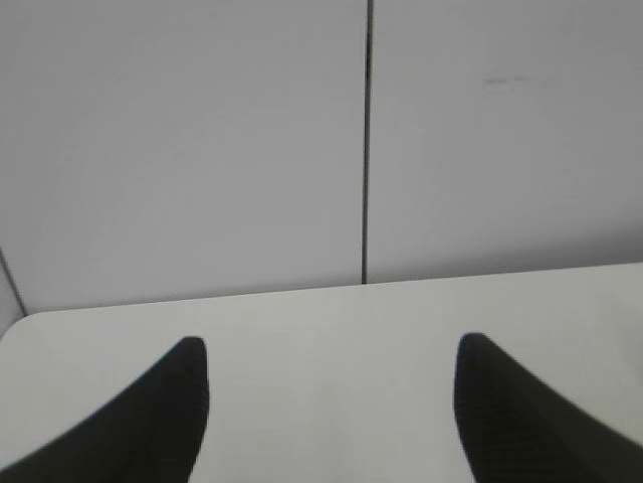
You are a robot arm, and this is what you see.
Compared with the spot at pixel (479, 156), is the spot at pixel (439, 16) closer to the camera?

yes

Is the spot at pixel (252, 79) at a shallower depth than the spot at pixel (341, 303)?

yes

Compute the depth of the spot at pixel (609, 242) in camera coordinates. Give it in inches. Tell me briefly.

Depth: 24.6 in.

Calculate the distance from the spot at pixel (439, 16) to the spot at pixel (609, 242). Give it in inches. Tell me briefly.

Best guess: 14.7 in.

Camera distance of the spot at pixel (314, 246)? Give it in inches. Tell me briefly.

Close to 22.0 in.

